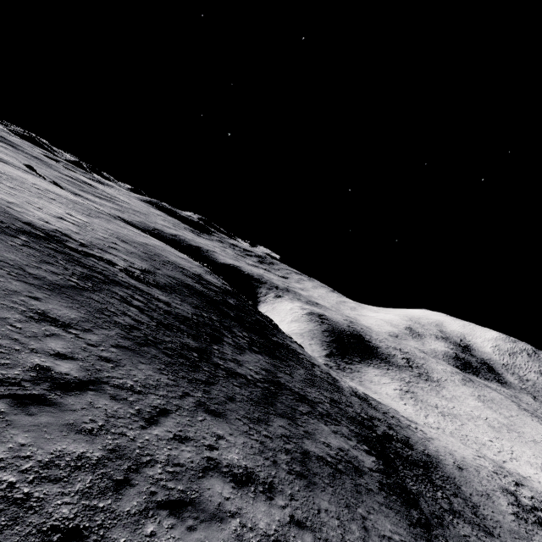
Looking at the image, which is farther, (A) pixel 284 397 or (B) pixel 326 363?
(B) pixel 326 363

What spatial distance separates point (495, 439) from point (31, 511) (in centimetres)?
7699

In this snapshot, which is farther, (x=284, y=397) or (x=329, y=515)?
(x=284, y=397)

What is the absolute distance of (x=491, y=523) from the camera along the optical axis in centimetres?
1948

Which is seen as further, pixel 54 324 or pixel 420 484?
pixel 420 484

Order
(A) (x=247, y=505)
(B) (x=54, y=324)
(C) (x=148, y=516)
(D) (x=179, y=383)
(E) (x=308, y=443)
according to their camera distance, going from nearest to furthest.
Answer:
(C) (x=148, y=516) → (A) (x=247, y=505) → (B) (x=54, y=324) → (D) (x=179, y=383) → (E) (x=308, y=443)

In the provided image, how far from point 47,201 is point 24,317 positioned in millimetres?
20356

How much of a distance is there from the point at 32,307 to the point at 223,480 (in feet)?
26.8

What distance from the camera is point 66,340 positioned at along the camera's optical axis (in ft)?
28.2

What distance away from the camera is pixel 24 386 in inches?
247

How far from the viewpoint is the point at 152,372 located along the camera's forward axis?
10.0 meters

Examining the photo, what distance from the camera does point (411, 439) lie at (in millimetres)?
26359

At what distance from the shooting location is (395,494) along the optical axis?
14625mm

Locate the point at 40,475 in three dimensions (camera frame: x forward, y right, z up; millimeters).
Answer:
(4926, -4195, -3717)

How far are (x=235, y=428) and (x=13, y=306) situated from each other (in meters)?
8.42

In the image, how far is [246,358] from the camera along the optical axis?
17.8 meters

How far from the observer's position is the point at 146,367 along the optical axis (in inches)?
394

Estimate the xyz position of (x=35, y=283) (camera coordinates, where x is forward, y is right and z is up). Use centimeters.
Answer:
(1038, -900, -47)

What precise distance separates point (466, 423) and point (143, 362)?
7536 centimetres

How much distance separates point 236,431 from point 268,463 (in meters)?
1.56

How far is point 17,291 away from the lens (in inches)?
364

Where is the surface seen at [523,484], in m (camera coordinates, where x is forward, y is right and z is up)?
(32.25, 30.08, -25.45)

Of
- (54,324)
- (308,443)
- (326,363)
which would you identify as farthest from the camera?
(326,363)
